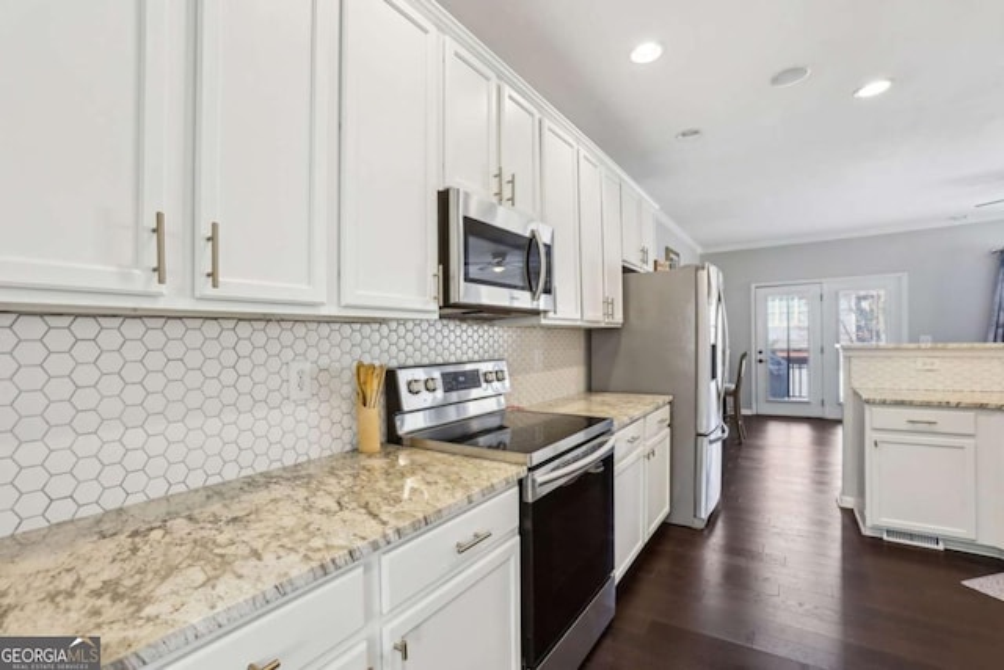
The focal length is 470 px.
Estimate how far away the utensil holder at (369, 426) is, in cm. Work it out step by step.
Edges: (369, 406), (370, 454)
Physical size ≈ 16.9 cm
Size in pixels = √((370 − 369)² + (454 − 406)²) = 48 px
Distance from the camera = focal length × physical size / size in pixels = 470 × 16.9 / 48 = 165.5 cm
